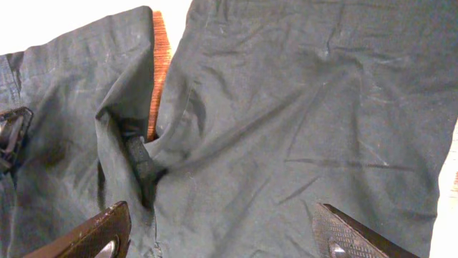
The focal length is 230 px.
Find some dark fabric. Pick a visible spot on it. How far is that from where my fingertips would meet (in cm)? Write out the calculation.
Where the fingertips would meet: pixel (226, 213), depth ≈ 9.5 cm
Dark fabric: pixel (308, 117), depth ≈ 23.2 cm
Ahead = object depth − fingertip depth = 23.2 − 9.5 = 13.7 cm
Right of the fingertips ≈ 8.2 cm
Down from the fingertips ≈ -4.5 cm
Distance = √(ahead² + right² + down²) = √(13.7² + 8.2² + (-4.5)²) = 16.6 cm
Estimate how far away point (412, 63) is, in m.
0.21
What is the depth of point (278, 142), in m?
0.24
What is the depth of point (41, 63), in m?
0.33
